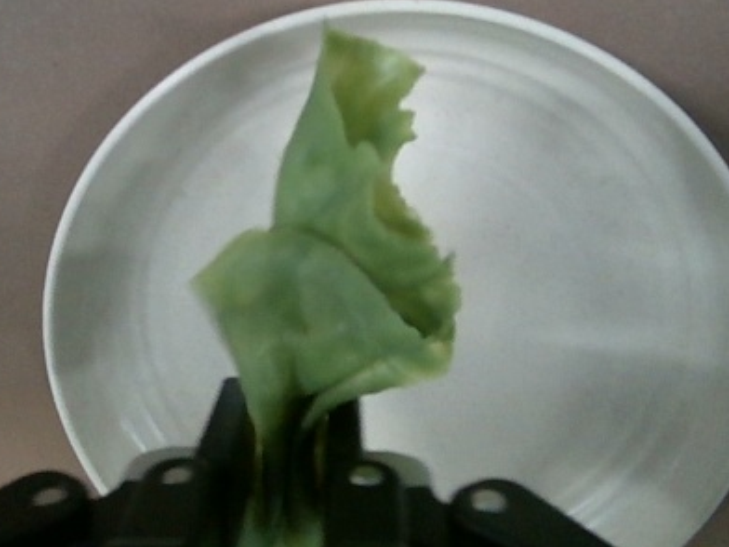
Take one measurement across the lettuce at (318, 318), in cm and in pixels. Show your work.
Physical size ≈ 4.5 cm
Endpoints: (218, 327), (455, 308)
Size in the image = √((455 - 218)² + (327 - 308)²) = 238 px
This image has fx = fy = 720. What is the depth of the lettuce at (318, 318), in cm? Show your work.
Distance = focal length × physical size / size in the image = 720 × 4.5 / 238 = 13.6 cm
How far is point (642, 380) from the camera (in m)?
0.206
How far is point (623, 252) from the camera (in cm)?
19.7
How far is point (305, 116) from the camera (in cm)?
13.3
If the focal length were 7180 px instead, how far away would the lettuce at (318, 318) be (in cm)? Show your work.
Distance = focal length × physical size / size in the image = 7180 × 4.5 / 238 = 135.8 cm
